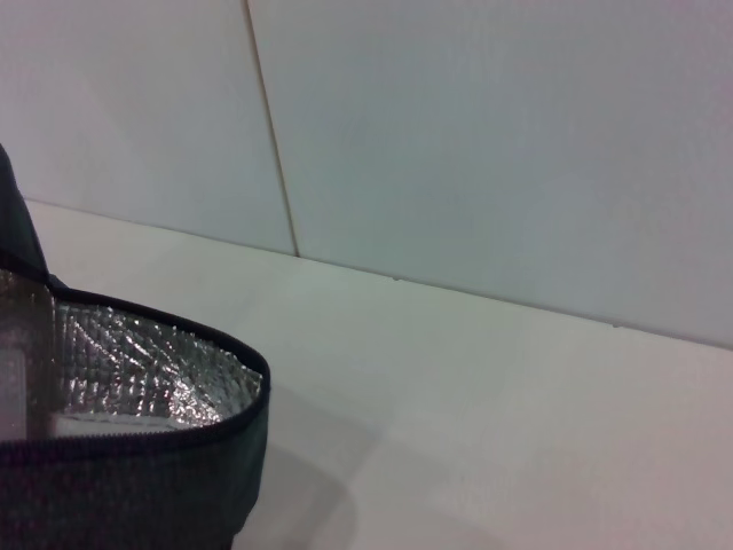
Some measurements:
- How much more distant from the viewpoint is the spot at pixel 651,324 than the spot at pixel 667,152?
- 0.051 m
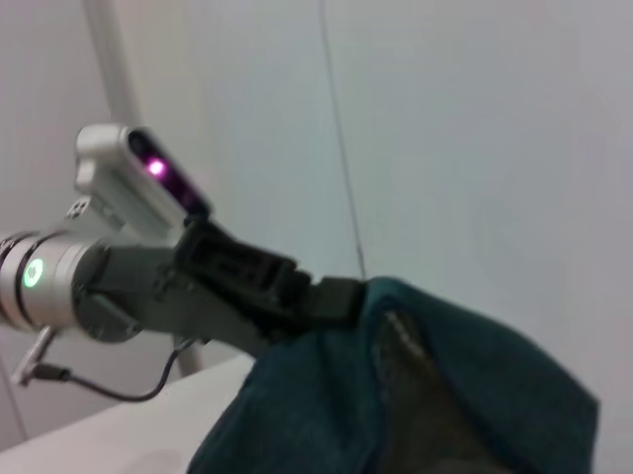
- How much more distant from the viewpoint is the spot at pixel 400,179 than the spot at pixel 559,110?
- 0.146 m
